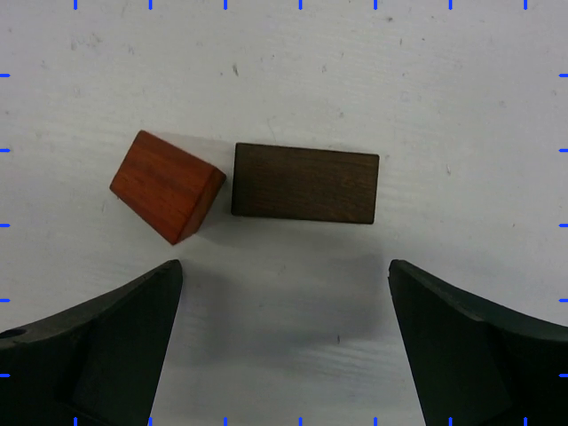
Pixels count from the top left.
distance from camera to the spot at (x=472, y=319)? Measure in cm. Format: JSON {"result_cm": 8.3}
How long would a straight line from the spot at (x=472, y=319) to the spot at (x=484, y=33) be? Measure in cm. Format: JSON {"result_cm": 13.0}
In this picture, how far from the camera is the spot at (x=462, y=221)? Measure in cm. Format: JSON {"result_cm": 16.3}
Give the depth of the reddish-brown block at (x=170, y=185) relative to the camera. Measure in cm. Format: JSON {"result_cm": 12.3}
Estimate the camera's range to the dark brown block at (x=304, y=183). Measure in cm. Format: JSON {"result_cm": 14.2}
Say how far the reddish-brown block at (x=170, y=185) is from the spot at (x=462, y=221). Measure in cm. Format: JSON {"result_cm": 13.0}
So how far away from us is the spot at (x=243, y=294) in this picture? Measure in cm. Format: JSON {"result_cm": 15.4}
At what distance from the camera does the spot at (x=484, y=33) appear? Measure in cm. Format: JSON {"result_cm": 14.9}
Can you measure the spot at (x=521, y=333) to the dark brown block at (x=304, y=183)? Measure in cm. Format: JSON {"result_cm": 9.2}
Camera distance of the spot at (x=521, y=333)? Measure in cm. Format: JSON {"result_cm": 6.9}
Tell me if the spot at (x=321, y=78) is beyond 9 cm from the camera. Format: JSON {"result": true}
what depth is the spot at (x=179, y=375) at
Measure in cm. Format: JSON {"result_cm": 15.2}
